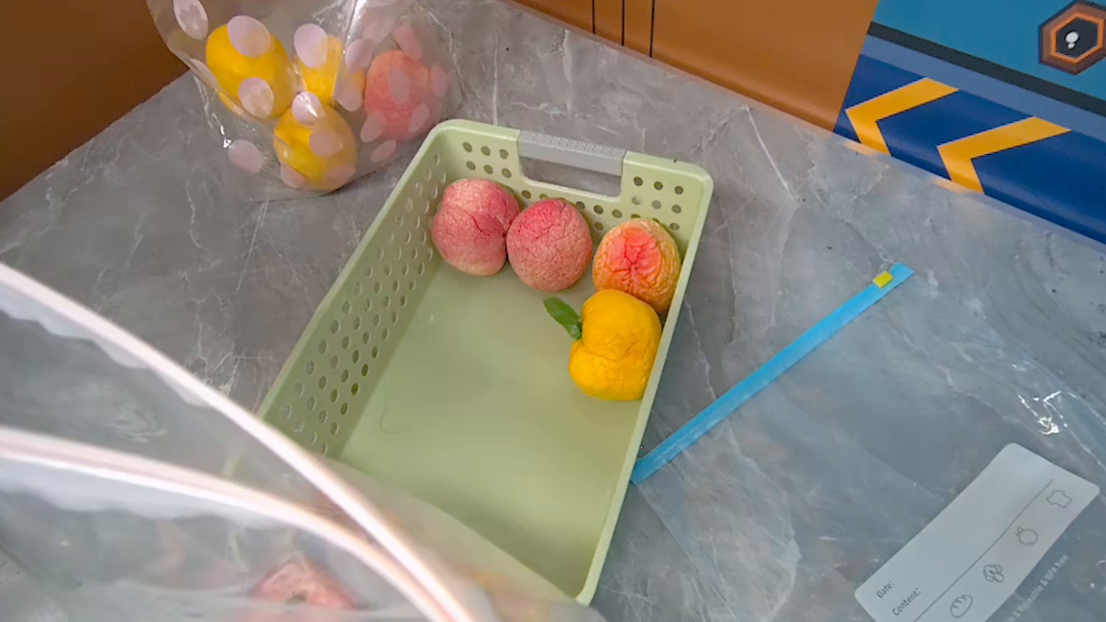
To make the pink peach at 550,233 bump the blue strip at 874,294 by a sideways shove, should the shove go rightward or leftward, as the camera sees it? rightward
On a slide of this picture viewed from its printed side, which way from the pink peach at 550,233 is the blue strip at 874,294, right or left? right
